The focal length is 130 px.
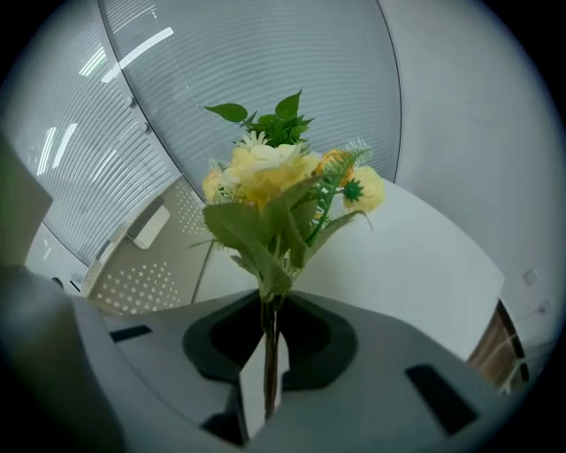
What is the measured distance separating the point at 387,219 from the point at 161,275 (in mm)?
341

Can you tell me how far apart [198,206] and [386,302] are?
334mm

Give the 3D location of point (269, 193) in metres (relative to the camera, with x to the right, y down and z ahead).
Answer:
(-0.006, -0.022, 0.090)

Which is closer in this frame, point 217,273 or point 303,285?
point 303,285

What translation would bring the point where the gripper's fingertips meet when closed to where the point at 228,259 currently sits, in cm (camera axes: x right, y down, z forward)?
(-8.2, 0.9, 12.1)

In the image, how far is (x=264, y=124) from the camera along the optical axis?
24.9 centimetres

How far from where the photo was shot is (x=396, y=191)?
8.03 inches

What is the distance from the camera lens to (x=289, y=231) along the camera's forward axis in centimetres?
7.8

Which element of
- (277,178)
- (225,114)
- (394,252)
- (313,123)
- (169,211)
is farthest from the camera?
(313,123)

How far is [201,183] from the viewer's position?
44.4 cm

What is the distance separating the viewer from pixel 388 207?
0.189 metres

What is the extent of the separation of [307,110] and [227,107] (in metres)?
0.339

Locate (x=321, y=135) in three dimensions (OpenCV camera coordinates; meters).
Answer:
(0.172, -0.357, 0.463)

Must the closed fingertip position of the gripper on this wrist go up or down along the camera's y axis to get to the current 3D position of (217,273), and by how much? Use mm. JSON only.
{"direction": "down", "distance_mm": 32}

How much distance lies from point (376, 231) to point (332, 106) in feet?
1.725

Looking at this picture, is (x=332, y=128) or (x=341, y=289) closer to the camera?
(x=341, y=289)

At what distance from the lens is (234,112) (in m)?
0.211

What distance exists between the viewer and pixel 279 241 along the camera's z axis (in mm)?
79

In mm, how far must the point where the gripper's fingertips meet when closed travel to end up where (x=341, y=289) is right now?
90

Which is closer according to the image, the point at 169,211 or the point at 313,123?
the point at 169,211

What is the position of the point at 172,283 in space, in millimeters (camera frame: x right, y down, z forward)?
(-154, 85, 154)

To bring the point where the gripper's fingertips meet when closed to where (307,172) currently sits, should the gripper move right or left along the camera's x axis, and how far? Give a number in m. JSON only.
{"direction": "right", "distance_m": 0.028}

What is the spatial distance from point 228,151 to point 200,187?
0.169 m

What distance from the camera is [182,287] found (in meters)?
0.171

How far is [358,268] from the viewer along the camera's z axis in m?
0.147

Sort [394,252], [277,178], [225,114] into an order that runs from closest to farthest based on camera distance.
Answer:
[277,178] → [394,252] → [225,114]
